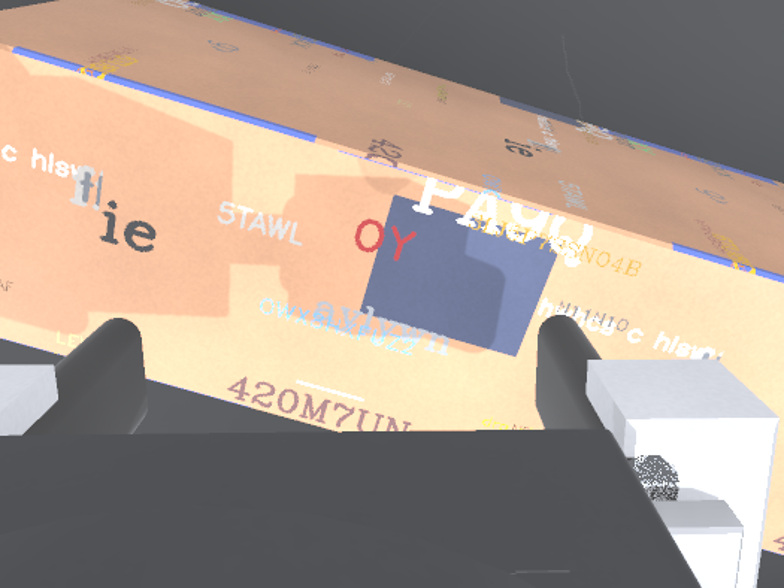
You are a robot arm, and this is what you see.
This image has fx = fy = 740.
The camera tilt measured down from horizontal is 63°.
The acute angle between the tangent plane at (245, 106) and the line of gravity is 0°.
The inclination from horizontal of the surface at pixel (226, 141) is 0°.
